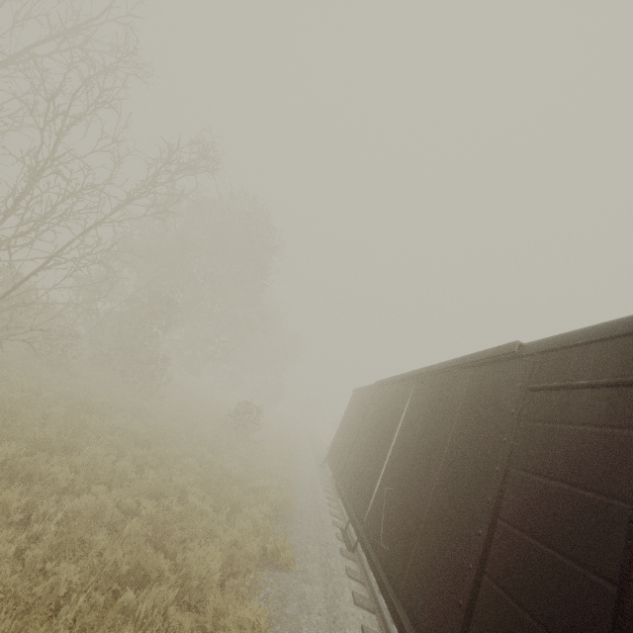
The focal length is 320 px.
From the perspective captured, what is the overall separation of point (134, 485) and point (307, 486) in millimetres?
8446

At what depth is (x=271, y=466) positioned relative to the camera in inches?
617

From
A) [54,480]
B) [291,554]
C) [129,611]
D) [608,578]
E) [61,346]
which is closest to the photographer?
[608,578]

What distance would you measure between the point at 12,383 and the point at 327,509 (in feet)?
37.1

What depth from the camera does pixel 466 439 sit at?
436 centimetres

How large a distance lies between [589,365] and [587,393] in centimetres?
28

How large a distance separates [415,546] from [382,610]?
9.35 feet

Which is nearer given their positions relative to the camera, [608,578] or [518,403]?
[608,578]

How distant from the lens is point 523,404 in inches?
138

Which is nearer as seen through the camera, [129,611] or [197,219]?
[129,611]

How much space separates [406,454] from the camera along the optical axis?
19.7ft

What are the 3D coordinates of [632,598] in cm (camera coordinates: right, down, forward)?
(189, 169, 189)

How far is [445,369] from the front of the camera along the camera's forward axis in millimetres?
5996

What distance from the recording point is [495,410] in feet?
13.2

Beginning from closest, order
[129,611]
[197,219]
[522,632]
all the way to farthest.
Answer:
[522,632]
[129,611]
[197,219]

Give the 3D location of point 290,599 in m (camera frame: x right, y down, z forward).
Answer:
(-0.47, 5.07, 5.66)

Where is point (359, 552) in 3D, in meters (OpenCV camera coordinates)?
(1.13, 6.18, 8.30)

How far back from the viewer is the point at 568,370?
3.16 metres

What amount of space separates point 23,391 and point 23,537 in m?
7.44

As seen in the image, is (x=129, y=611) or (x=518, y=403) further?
(x=129, y=611)

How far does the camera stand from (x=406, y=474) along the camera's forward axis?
223 inches
